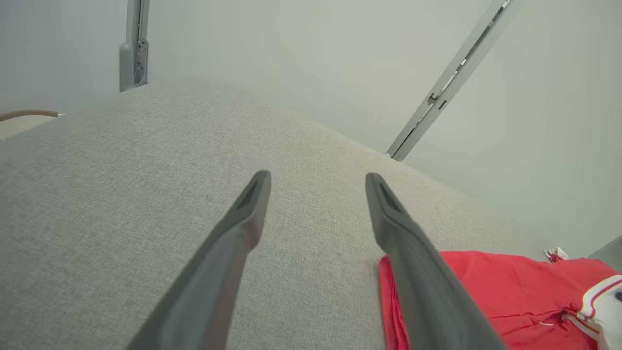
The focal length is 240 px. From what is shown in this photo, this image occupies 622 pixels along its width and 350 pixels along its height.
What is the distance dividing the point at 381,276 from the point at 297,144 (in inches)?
9.13

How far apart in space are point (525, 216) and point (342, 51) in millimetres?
995

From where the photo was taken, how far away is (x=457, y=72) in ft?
2.413

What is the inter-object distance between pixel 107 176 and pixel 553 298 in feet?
1.874

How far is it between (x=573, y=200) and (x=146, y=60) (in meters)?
1.715

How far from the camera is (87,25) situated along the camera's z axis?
550 millimetres

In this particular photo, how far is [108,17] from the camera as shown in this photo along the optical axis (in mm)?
598

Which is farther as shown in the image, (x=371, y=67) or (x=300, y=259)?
(x=371, y=67)

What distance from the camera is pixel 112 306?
158 millimetres

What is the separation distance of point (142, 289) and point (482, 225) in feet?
1.754

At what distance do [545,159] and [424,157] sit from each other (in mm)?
421

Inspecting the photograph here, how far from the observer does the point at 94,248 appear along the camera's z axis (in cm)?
17.5

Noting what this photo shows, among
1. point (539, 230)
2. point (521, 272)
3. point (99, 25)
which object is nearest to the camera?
point (521, 272)

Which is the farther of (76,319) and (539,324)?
(539,324)

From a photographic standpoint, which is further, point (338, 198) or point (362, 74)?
point (362, 74)

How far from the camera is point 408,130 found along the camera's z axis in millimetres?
856

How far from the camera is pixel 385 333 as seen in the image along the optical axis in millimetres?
216

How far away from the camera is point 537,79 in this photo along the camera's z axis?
70.3 cm

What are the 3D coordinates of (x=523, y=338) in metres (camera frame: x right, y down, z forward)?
(0.260, 0.211, 0.270)

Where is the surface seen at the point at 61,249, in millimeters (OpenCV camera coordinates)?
(-189, 63, 166)

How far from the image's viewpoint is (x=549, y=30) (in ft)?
2.078

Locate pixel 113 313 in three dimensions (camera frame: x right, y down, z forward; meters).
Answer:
(-0.138, 0.103, 0.155)

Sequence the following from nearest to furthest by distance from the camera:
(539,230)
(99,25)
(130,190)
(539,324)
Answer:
(130,190), (539,324), (99,25), (539,230)
